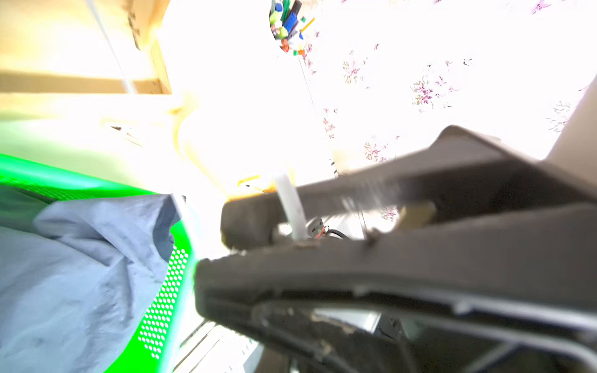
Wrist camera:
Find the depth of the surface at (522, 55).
39.9 cm
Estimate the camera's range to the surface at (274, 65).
43.8 cm
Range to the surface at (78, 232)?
21.0 cm
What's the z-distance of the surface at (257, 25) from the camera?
40.0 cm
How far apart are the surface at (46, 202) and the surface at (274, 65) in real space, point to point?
40.3 cm
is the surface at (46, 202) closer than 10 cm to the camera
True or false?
false
